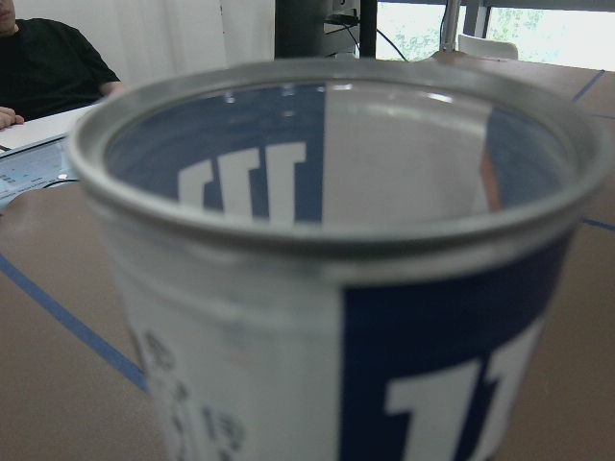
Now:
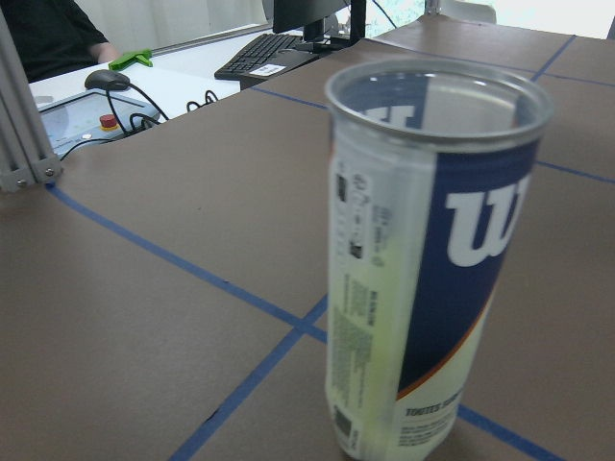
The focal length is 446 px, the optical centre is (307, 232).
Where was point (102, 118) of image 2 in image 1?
hidden
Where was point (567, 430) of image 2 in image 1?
out of view
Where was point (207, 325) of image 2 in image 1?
[104, 441]
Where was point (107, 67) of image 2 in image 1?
hidden
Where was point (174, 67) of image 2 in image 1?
hidden
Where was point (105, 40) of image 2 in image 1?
[116, 79]
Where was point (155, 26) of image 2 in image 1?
[173, 66]
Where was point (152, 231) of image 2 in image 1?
[77, 298]
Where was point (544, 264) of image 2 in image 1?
[576, 359]
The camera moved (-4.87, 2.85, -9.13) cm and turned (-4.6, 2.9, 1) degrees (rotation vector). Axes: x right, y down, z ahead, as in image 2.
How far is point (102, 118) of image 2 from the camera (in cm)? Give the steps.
Match in image 1: hidden, so can't triangulate
Estimated depth ≈ 81.1 cm
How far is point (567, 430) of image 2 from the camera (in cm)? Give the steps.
Match in image 1: out of view, so can't triangulate
Estimated depth ≈ 27.7 cm
